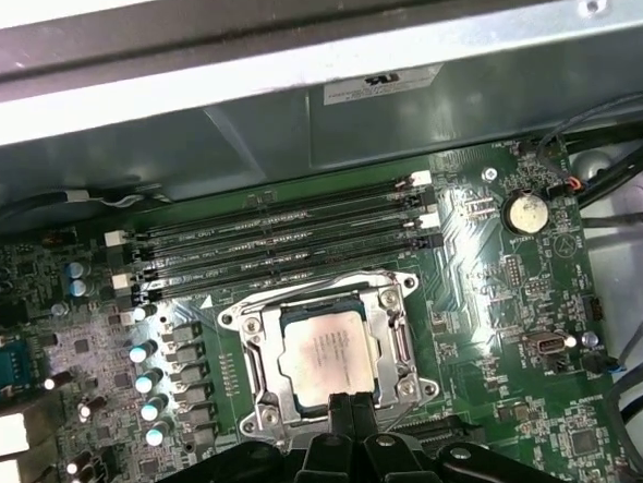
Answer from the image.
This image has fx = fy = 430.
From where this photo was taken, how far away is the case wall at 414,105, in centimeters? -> 13.9 cm.
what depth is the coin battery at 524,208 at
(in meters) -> 0.220 m.
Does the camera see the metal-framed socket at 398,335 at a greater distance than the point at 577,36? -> Yes.
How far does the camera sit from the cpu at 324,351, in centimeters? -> 21.5 cm.
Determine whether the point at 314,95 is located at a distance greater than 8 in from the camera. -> No.
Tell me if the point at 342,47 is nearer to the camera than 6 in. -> Yes.
